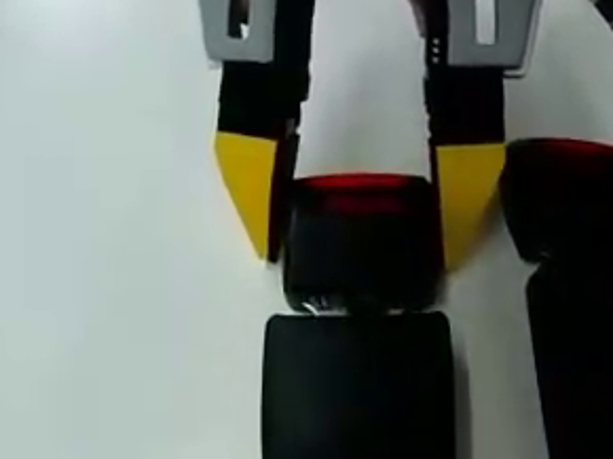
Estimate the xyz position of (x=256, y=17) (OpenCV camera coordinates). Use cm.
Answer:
(-1.6, -6.5, 12.6)

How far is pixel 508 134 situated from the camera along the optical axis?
0.189 metres

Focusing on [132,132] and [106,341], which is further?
[132,132]

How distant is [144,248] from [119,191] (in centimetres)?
3.8

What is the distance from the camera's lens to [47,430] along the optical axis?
13.9cm

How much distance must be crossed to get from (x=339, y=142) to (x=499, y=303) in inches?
3.81

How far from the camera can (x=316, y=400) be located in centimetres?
10.6

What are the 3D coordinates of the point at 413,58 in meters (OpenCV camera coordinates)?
(0.056, -0.094, 0.225)

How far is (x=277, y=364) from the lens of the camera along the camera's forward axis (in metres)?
0.113

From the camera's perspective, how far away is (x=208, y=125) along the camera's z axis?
211 mm

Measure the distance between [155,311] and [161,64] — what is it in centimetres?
16.0

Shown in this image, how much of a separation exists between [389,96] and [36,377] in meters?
0.202

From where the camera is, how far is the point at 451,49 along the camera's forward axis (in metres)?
0.119

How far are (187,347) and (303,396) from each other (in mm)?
61

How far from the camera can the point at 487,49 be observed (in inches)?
4.58

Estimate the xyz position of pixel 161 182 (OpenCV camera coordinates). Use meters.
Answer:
(-0.066, -0.022, 0.195)

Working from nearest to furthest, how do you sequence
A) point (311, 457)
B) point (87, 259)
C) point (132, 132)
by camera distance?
point (311, 457), point (87, 259), point (132, 132)

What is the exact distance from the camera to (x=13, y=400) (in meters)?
0.147

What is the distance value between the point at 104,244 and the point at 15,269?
5.3 centimetres

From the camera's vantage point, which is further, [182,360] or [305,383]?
[182,360]

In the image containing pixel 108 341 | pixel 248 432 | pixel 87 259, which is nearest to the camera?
pixel 248 432

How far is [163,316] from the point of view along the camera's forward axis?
6.28 inches

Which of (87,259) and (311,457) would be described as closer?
(311,457)
